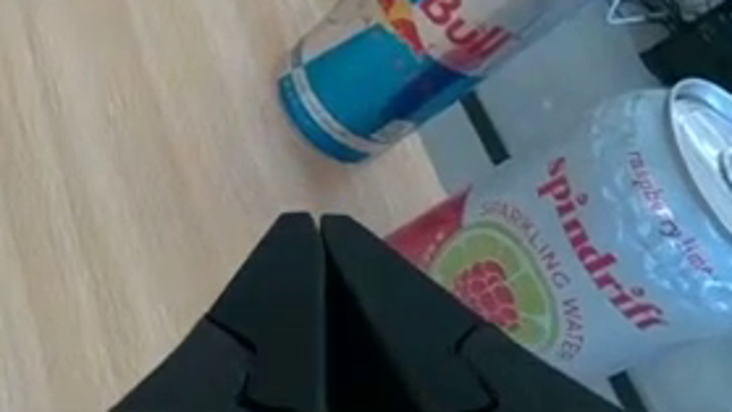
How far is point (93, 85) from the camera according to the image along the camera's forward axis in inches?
10.55

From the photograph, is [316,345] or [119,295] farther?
[119,295]

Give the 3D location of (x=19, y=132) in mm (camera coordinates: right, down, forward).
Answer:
(-104, -22, 243)

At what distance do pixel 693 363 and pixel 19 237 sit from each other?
2.09 metres

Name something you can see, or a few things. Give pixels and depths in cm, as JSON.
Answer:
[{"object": "pale wood shelf", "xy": [98, 158], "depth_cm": 25.8}]

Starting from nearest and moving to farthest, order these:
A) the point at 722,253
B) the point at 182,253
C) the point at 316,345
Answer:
the point at 316,345 → the point at 722,253 → the point at 182,253

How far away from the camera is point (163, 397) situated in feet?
0.20

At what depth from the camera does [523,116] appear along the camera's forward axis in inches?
81.73

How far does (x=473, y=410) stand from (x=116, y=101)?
0.760ft

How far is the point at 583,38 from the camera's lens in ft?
8.20

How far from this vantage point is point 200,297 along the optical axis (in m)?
0.26

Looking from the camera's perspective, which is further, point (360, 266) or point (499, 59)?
point (499, 59)

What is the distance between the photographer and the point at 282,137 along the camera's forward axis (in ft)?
1.03

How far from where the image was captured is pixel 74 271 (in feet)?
0.78

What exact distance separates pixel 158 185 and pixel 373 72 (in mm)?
80

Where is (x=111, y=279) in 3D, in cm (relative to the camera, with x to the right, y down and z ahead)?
(-7.5, 2.2, 24.4)

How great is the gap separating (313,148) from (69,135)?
98 millimetres

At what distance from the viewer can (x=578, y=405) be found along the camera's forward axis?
2.60 inches
